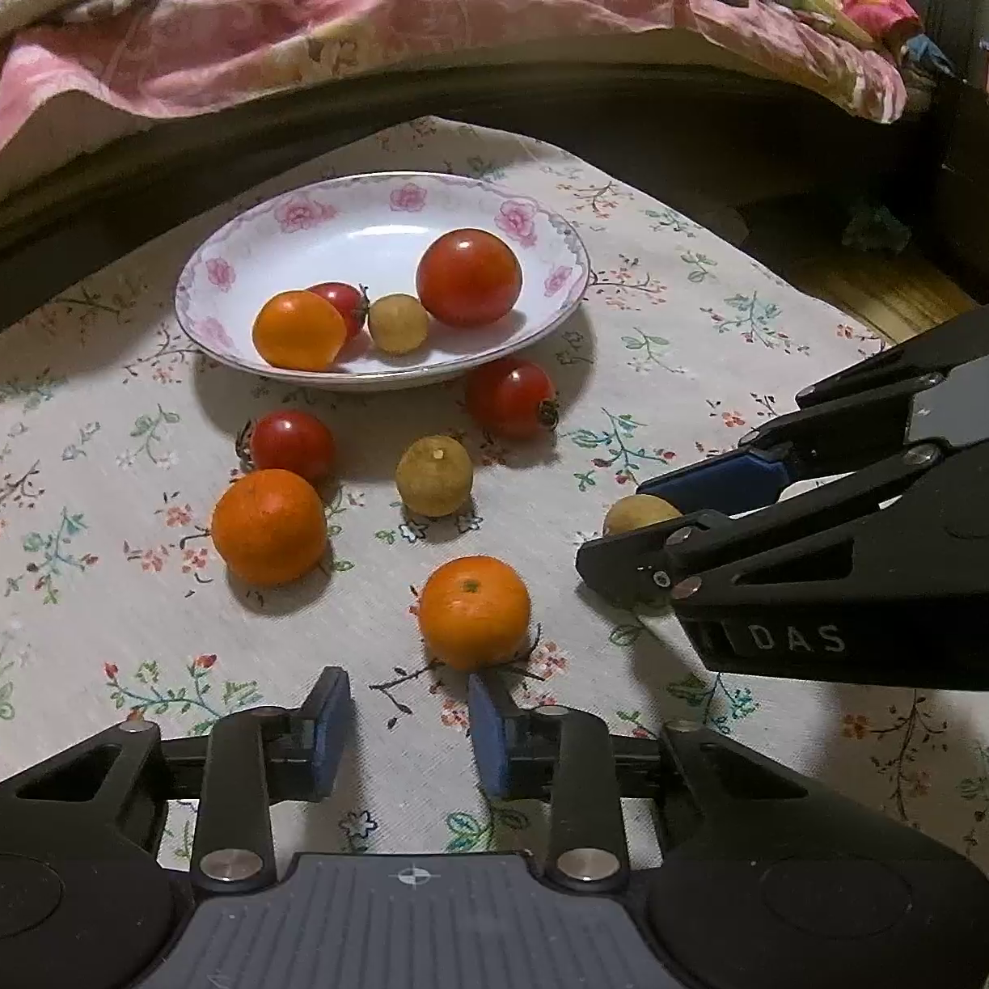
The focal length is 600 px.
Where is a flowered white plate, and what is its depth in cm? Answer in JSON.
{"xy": [367, 215], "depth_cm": 29.8}
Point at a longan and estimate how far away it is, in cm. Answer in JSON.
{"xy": [434, 475], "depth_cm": 19.0}
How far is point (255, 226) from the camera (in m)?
0.28
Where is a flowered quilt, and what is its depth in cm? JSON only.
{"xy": [173, 65], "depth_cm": 22.8}
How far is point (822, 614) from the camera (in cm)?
7.9
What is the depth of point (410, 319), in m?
0.23
